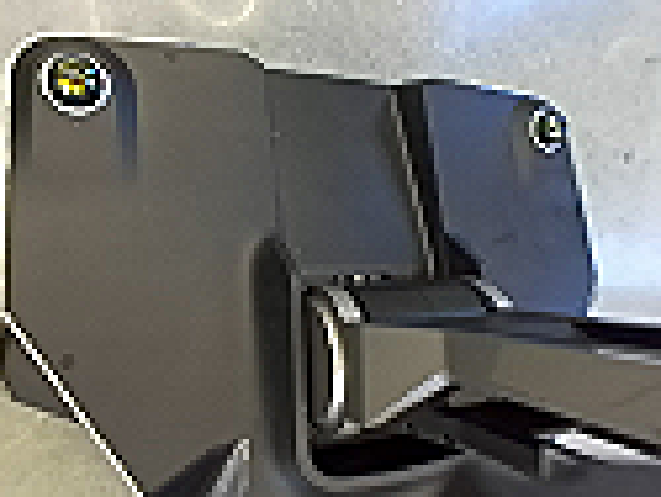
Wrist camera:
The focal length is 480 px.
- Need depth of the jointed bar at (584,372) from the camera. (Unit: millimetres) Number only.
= 242
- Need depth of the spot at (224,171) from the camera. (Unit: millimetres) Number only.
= 440
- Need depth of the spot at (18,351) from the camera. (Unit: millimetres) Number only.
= 361
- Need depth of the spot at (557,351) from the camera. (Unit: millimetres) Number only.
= 248
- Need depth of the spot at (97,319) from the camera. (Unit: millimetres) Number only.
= 380
